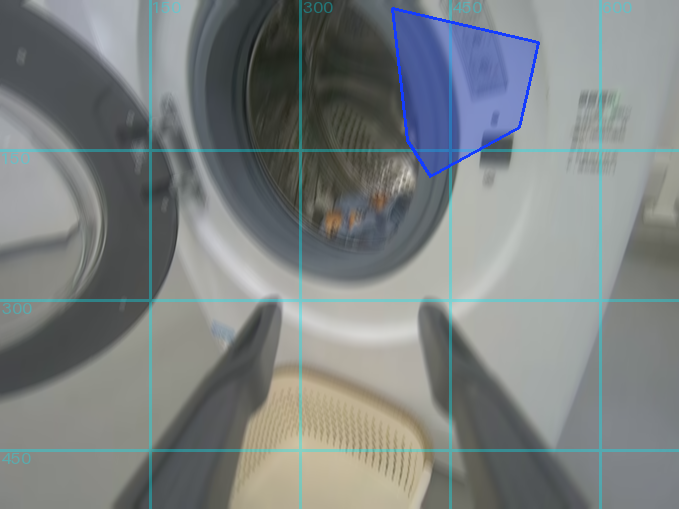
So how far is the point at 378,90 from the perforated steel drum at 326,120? 11.6 cm
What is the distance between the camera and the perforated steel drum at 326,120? 66.5 cm
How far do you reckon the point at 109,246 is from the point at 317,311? 27.5 cm
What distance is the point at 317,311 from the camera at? 47.9 cm
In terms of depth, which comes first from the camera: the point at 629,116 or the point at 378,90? The point at 629,116
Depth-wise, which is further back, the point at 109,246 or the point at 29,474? The point at 29,474
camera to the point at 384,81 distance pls 58.5 cm
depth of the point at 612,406 53.8 cm
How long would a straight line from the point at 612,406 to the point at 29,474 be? 96.7 cm
